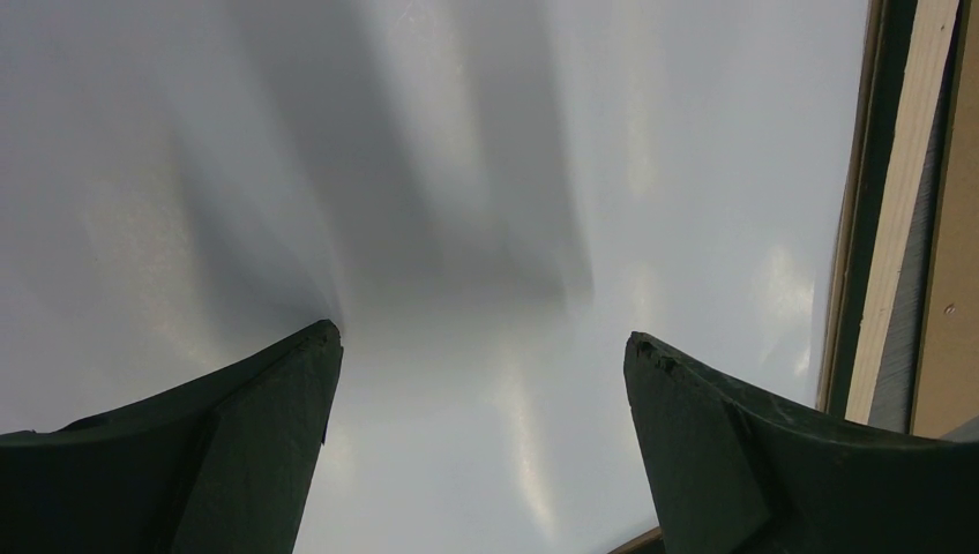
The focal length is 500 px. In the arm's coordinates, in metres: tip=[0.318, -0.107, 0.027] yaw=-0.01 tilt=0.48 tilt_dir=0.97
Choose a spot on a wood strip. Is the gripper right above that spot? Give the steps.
Wood strip: at (905, 126)
Going straight down, the gripper lands at: (464, 311)
Error right in the picture ≈ 0.139 m
Error up in the picture ≈ 0.055 m
Picture right, in the arm's axes = (cos(yaw), sin(yaw)) = (cos(-0.01), sin(-0.01)) = (1.000, -0.010)
Picture up, in the arm's axes = (-sin(yaw), cos(yaw)) = (0.010, 1.000)
Move = error right × picture right + error up × picture up = 0.139 × (1.000, -0.010) + 0.055 × (0.010, 1.000) = (0.140, 0.054) m
Target = tip + move = (0.318, -0.107) + (0.140, 0.054) = (0.458, -0.053) m
Distance to move = √(0.140² + 0.054²) = 0.150 m
Lined up (within 0.02 m)? 0.150 ≥ 0.02, so no
